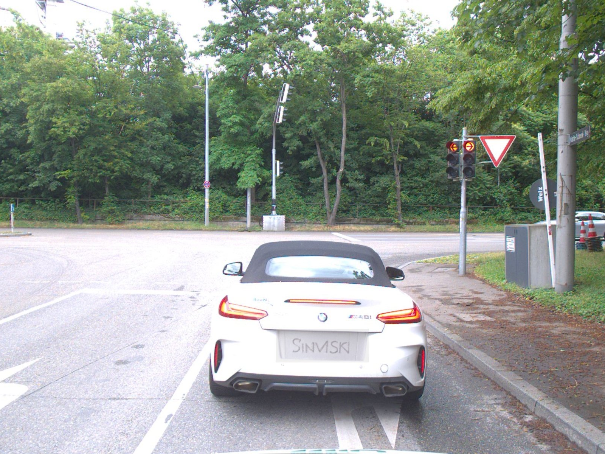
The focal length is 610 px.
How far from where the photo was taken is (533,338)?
7619 millimetres

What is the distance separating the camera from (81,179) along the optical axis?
40.2 metres

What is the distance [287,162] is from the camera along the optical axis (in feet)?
143

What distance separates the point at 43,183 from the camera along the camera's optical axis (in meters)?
38.3

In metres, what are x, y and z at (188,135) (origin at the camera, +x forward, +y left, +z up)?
(46.52, 8.66, 6.64)

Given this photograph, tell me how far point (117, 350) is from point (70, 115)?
31.7m

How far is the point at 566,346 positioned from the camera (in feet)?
23.2

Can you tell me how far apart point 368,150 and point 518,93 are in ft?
82.6

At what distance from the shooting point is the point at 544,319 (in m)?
8.99

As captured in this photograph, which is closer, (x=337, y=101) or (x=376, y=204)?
(x=376, y=204)

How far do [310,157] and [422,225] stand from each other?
9937mm

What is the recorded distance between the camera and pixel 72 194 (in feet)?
128

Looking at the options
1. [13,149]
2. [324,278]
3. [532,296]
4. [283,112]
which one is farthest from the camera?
[13,149]

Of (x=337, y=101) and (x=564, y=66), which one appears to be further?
(x=337, y=101)

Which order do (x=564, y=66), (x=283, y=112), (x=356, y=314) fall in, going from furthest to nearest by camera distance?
1. (x=283, y=112)
2. (x=564, y=66)
3. (x=356, y=314)

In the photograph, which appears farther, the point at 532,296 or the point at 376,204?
the point at 376,204

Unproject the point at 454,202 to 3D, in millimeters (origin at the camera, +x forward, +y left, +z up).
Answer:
(41435, -10353, 1568)

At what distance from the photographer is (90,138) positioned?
38155 mm

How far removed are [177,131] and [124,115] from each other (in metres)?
8.70

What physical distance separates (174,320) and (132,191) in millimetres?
35477

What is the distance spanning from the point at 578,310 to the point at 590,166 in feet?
23.1

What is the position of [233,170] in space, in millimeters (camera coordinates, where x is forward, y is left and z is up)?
(43503, 4953, 3838)

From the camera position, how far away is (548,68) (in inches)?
391
